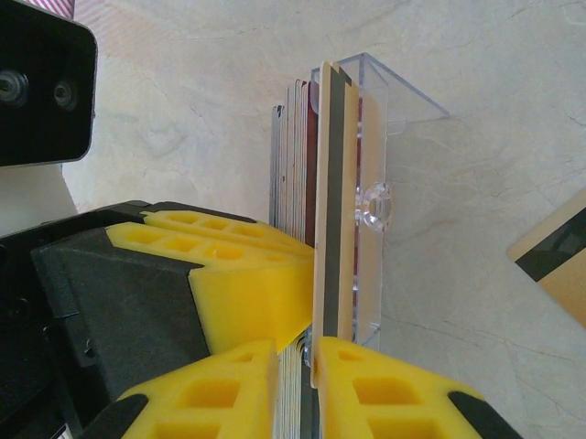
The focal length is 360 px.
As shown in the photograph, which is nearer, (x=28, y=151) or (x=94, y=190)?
(x=28, y=151)

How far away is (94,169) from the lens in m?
0.486

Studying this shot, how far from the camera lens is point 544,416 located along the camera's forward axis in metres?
0.169

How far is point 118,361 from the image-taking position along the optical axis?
0.321 ft

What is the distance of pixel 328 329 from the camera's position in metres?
0.103

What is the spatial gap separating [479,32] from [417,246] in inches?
4.59

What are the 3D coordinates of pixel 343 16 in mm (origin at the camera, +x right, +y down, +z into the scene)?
(36, -135, 234)

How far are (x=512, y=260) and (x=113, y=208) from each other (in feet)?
0.590

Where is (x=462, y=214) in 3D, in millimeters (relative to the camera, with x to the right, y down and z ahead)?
(93, -3, 190)

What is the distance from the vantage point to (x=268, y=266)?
9.4cm

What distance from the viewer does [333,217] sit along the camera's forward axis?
4.05 inches

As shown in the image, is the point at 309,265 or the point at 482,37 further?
the point at 482,37

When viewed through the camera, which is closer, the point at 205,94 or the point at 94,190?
the point at 205,94

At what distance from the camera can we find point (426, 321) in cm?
20.4

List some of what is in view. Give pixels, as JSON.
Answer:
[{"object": "clear rack", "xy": [402, 101]}]

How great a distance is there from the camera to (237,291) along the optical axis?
0.290 feet

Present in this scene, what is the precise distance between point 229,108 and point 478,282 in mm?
232

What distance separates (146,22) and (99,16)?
13.1 cm
